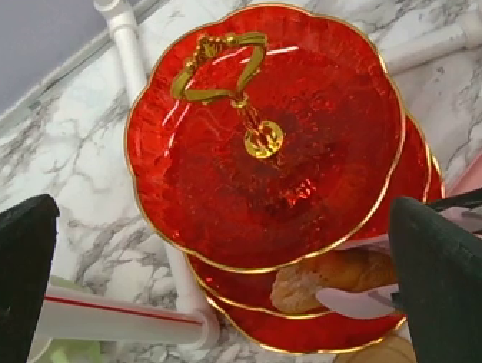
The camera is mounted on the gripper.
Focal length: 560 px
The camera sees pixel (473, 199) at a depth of 24.9 centimetres.
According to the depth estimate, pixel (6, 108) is 68.3 centimetres from the camera.
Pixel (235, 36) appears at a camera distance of 32.6 centimetres.
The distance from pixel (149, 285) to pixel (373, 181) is 33.6 centimetres.
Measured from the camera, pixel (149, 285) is 57.0 centimetres away.
